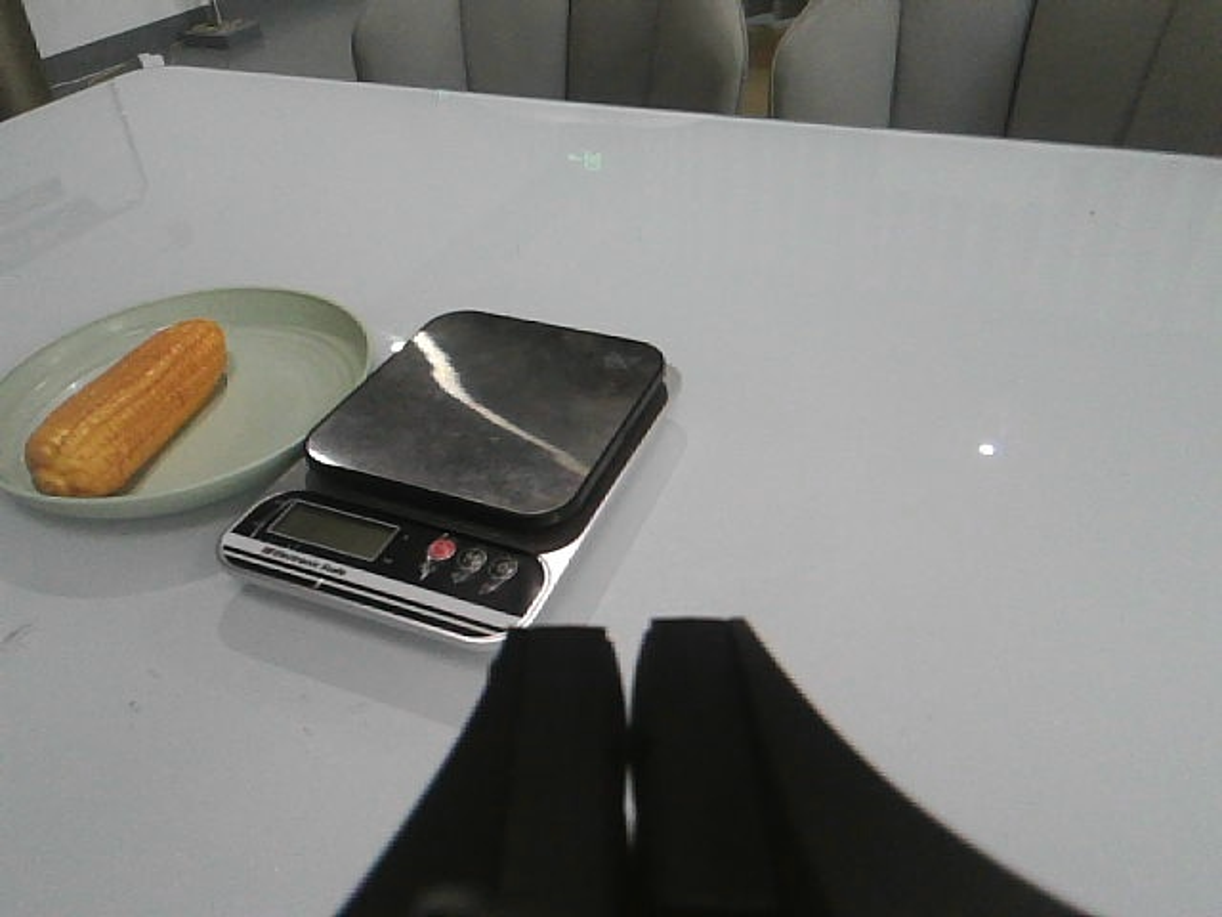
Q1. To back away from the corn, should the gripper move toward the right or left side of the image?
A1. right

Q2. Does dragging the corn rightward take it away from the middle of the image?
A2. no

